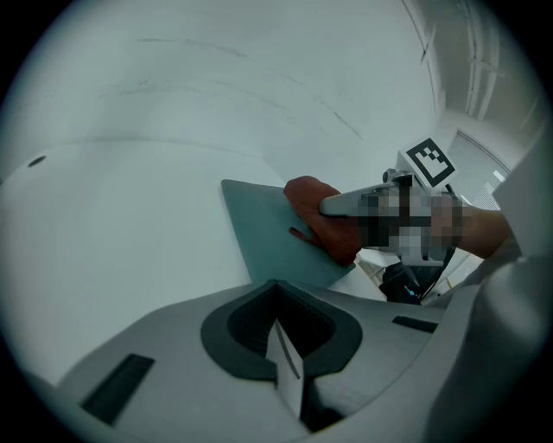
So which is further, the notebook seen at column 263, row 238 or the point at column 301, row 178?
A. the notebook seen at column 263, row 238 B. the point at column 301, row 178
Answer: B
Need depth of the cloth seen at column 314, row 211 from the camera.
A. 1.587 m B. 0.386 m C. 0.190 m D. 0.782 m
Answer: C
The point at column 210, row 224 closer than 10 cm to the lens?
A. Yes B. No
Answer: B
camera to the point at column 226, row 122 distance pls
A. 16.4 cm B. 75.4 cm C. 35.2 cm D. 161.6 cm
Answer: C
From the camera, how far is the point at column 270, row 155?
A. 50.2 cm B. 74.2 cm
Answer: A
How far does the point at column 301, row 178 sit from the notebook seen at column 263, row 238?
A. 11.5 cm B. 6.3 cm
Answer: A
